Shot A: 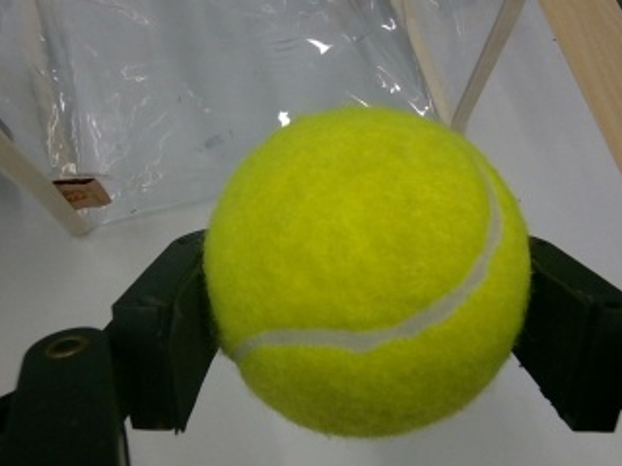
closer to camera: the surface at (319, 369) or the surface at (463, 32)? The surface at (319, 369)
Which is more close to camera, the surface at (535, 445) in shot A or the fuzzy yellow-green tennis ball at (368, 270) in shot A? The fuzzy yellow-green tennis ball at (368, 270) in shot A
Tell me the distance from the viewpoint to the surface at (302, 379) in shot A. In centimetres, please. 6.7cm
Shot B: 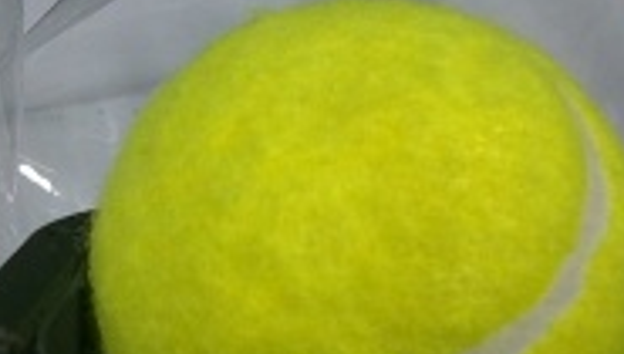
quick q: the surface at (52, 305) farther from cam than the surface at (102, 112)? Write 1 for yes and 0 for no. 0
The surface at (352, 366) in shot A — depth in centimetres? 6.4cm
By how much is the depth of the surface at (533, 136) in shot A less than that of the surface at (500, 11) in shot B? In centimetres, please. 9.3cm
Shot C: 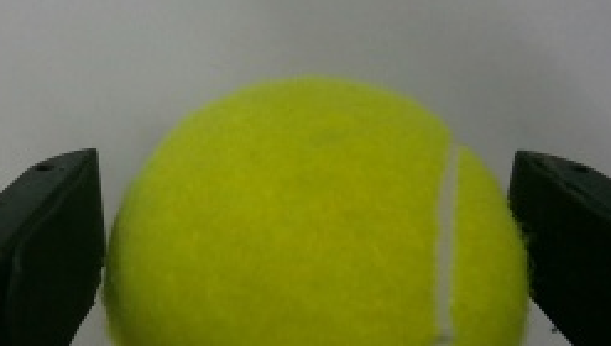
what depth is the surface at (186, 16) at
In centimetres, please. 13.0cm
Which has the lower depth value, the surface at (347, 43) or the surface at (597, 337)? The surface at (597, 337)
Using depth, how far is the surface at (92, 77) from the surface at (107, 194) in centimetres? 3.1cm
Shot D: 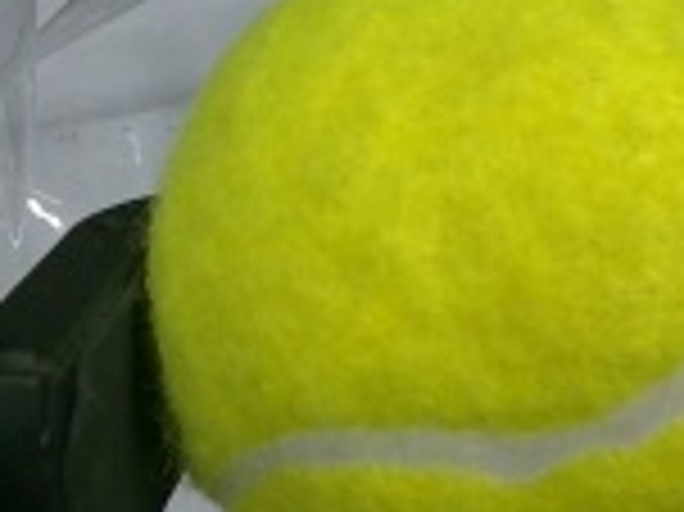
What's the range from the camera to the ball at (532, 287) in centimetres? 6.4cm
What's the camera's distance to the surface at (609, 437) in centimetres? 6.4cm
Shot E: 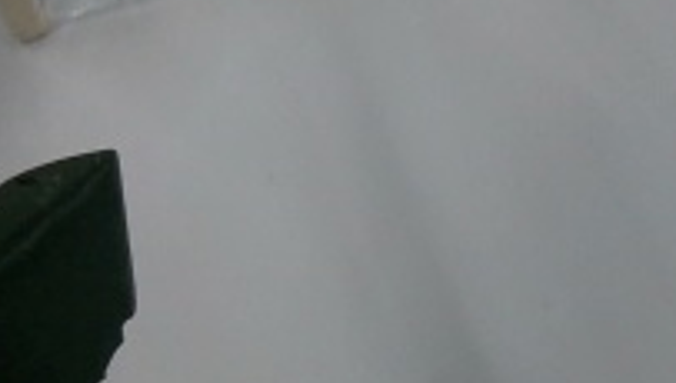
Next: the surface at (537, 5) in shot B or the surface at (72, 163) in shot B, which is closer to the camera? The surface at (72, 163) in shot B
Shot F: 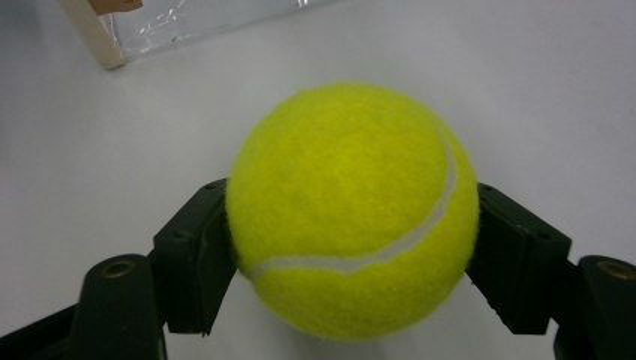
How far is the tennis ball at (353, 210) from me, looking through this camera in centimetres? 6.4cm
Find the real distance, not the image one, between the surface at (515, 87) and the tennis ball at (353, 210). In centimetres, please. 14.6cm
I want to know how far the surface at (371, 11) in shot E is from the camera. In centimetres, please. 23.9cm
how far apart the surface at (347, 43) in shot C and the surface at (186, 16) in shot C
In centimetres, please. 4.1cm
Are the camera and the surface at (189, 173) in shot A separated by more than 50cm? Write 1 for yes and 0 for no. 0
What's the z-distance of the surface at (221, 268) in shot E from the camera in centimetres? 21.9cm
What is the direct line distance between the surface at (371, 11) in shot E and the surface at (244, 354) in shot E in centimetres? 11.5cm
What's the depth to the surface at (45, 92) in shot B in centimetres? 32.5cm
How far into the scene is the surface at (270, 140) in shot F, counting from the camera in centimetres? 7.4cm
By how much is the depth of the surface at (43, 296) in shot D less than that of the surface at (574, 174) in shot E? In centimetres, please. 14.0cm
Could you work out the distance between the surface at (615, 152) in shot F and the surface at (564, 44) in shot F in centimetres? 6.2cm
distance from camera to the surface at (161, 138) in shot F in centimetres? 14.7cm
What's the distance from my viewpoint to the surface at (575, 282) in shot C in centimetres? 8.4cm
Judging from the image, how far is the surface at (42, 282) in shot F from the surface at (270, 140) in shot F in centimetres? 12.3cm
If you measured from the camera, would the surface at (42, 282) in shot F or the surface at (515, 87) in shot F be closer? The surface at (42, 282) in shot F
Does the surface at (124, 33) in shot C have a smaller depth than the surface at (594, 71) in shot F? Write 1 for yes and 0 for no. 1
